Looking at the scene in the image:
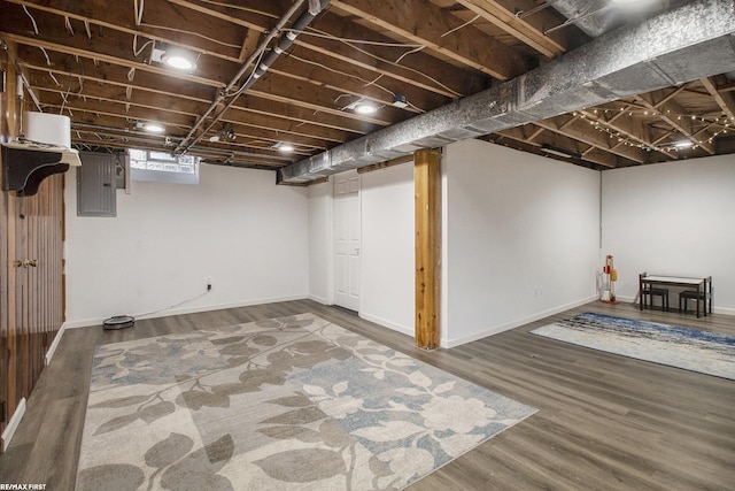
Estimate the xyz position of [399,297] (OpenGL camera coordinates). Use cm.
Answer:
(43, -70, -474)

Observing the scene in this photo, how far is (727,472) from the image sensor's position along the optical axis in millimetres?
1974

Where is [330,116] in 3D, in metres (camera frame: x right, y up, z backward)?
(-0.42, 1.45, -3.96)

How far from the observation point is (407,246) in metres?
4.59

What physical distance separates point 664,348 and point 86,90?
635 cm

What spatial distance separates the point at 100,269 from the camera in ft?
17.0

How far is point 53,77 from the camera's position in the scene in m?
2.82

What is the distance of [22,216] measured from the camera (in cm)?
266

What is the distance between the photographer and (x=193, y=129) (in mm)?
3932

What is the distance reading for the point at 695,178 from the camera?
5816 mm

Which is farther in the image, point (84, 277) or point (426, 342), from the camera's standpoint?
point (84, 277)

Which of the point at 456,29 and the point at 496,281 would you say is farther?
the point at 496,281

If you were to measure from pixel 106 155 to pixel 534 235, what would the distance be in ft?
21.0

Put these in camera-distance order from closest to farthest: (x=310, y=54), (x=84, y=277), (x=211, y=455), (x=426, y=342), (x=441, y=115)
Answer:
(x=211, y=455) → (x=310, y=54) → (x=441, y=115) → (x=426, y=342) → (x=84, y=277)

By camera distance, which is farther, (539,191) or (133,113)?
(539,191)

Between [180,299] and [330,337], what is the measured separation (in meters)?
2.96

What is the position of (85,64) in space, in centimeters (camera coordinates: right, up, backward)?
(-217, 139, -271)

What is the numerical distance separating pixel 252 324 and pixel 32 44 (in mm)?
3782

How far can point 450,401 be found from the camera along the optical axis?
279 centimetres

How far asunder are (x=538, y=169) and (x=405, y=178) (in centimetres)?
217

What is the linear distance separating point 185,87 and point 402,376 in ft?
10.7

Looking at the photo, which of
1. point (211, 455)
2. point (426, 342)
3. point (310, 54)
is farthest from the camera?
point (426, 342)

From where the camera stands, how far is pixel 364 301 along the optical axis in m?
5.38
